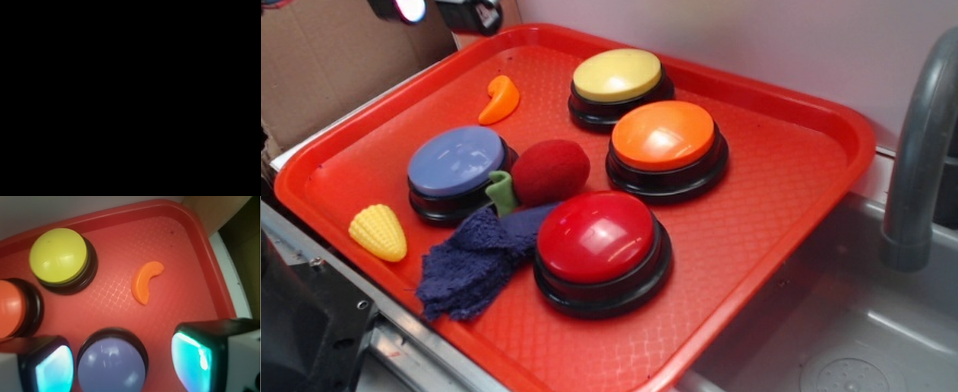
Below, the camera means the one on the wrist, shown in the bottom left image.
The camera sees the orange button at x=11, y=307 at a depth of 14 cm.
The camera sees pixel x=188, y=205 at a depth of 19 cm.
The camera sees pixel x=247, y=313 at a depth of 19 cm.
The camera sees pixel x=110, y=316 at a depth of 18 cm.
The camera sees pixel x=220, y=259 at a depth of 20 cm.
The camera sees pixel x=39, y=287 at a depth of 18 cm.
